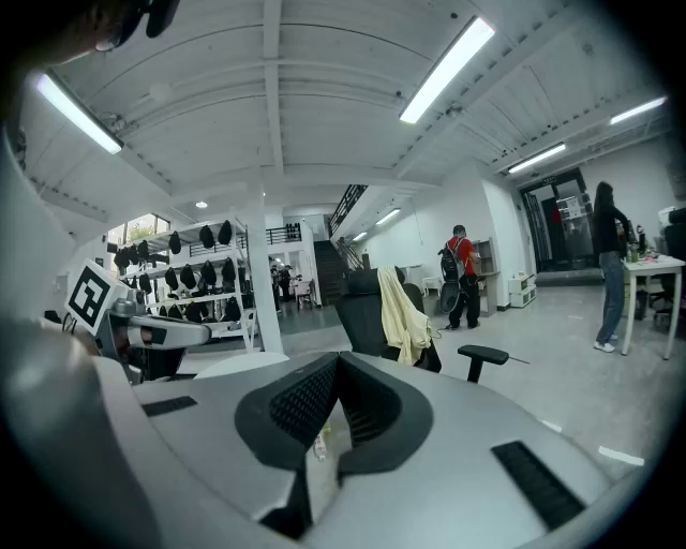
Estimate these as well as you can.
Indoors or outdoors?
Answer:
Indoors
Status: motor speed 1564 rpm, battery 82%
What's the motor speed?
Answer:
1564 rpm
What's the camera depth reading for point (404, 267)?
Answer:
4.41 m
Depth reading at the garment seen at (405, 314)?
Answer:
0.82 m
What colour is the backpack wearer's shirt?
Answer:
The shirt is red.
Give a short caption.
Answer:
Two people in a bright open workspace
How far does the chair seen at (359, 312) lie from the point of view of this shot?
Answer:
0.88 m
